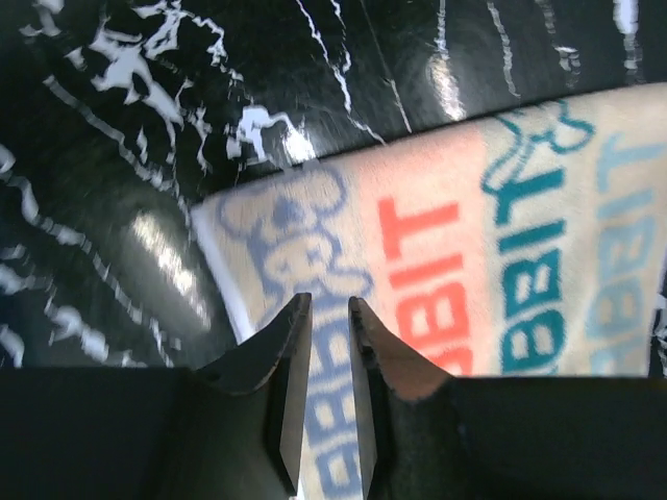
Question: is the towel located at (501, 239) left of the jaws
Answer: No.

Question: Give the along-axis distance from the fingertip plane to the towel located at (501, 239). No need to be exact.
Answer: 6cm along the approach axis.

